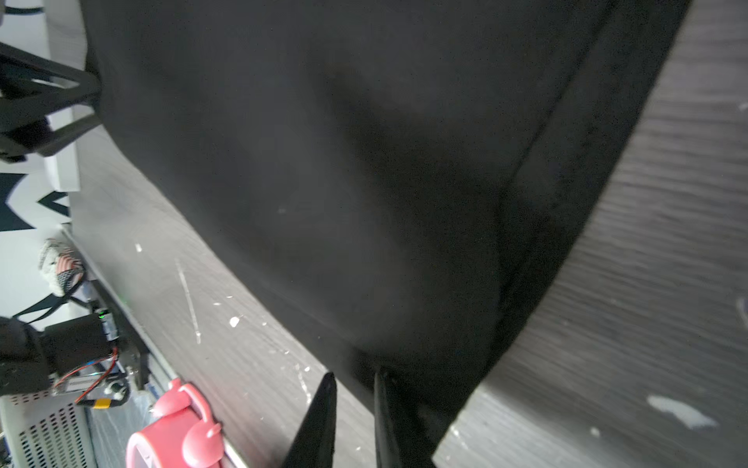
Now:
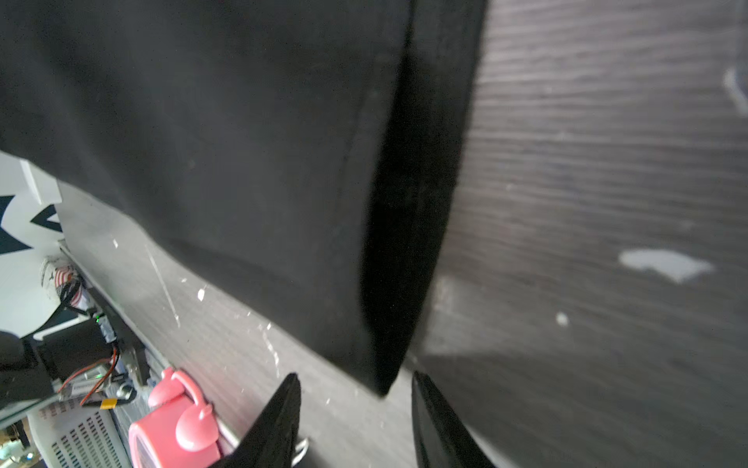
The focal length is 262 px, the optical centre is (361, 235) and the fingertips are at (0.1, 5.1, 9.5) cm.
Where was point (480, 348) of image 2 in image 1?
[520, 438]
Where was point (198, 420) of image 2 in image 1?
[205, 438]
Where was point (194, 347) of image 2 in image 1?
[212, 366]
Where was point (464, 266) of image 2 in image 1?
[515, 371]
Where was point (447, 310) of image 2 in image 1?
[494, 400]
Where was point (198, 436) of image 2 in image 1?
[203, 453]
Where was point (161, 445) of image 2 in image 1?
[166, 459]
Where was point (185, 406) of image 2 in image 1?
[192, 421]
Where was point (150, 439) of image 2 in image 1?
[155, 451]
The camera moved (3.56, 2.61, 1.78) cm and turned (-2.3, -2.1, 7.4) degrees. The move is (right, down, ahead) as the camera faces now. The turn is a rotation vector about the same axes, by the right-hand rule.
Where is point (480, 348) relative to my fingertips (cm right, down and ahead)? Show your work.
Match in image 1: (520, 438)
Lens distortion: small
Without the rotation = (520, 438) rotated by (2.3, 2.1, -7.4) degrees = (553, 404)
Shift in x = 553 − 480 = 73 px
Pixels from centre = 553 − 361 = 192 px
Depth = (focal length × move right − pixels from centre × move ahead) ÷ shift = (262 × 3.56 − 192 × 1.78) ÷ 73 = (932.72 − 341.76) ÷ 73 = 590.96 ÷ 73 = 8.1 cm
Right of the camera ≈ 3.7 cm
Down from the camera ≈ 3.3 cm
Offset = (right, down, depth) − fingertips = (3.7, 3.3, 8.1) − (0.1, 5.1, 9.5) = (3.6, -1.8, -1.4) cm
If I closed now, would that point be between the fingertips? no
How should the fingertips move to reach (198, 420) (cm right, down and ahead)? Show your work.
Match in image 1: (205, 438)
Lens distortion: small
Without the rotation = (205, 438) rotated by (2.3, 2.1, -7.4) degrees = (247, 435)
Shift in x = 247 − 198 = 49 px
Pixels from centre = 247 − 361 = -114 px
Depth = (focal length × move right − pixels from centre × move ahead) ÷ shift = (262 × 3.56 − (-114) × 1.78) ÷ 49 = (932.72 − (-202.92)) ÷ 49 = 1135.64 ÷ 49 = 23.2 cm
Right of the camera ≈ -14.4 cm
Down from the camera ≈ 15.2 cm
Offset = (right, down, depth) − fingertips = (-14.4, 15.2, 23.2) − (0.1, 5.1, 9.5) = (-14.5, 10.1, 13.7) cm
If I closed now, would that point be between the fingertips? no
